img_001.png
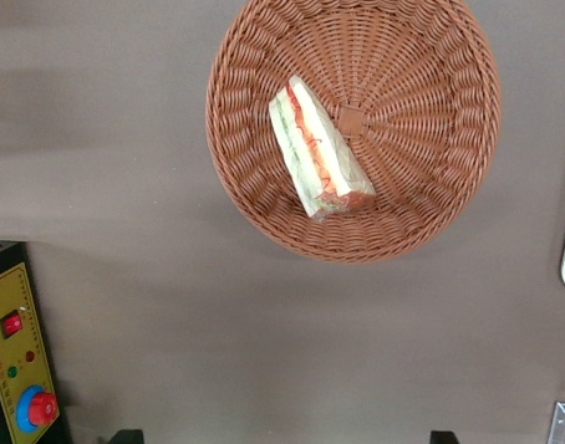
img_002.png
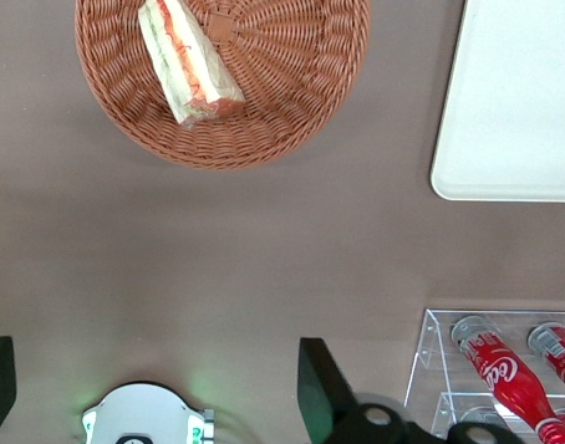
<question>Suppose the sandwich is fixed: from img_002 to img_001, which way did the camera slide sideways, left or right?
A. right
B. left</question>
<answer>B</answer>
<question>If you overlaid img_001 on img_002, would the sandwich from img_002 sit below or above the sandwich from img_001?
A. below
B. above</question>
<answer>B</answer>
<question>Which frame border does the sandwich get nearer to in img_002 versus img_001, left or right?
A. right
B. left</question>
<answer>B</answer>
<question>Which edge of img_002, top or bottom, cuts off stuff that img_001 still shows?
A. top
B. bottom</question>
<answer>A</answer>
